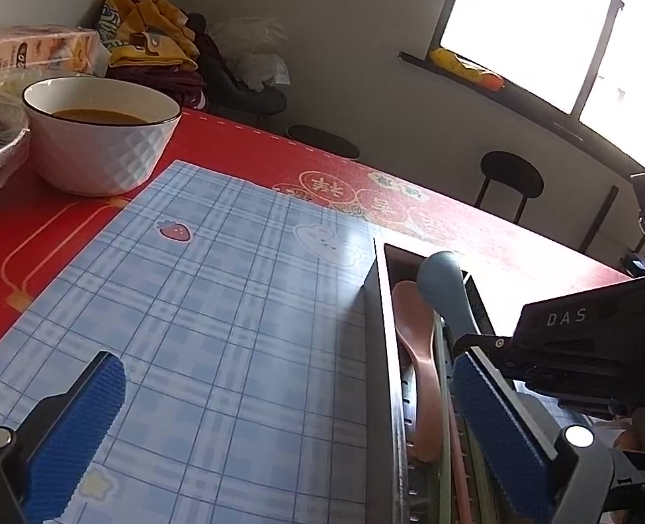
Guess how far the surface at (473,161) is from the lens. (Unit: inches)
51.2 inches.
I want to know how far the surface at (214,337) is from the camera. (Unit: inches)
9.0 inches.
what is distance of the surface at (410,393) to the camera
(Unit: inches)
9.6 inches.
